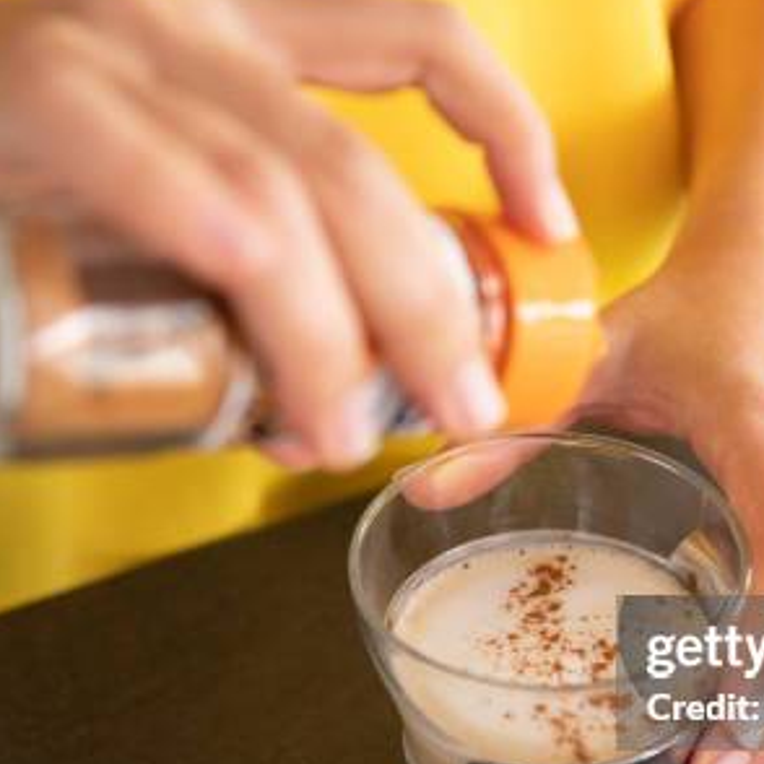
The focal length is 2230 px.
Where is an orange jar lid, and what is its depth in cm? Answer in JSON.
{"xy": [536, 315], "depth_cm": 41.2}
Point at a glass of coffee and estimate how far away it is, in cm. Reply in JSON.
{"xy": [536, 669], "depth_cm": 49.3}
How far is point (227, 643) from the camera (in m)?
0.588
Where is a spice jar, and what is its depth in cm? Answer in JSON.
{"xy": [180, 344], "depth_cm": 38.4}
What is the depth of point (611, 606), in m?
0.514
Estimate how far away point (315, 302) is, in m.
0.384
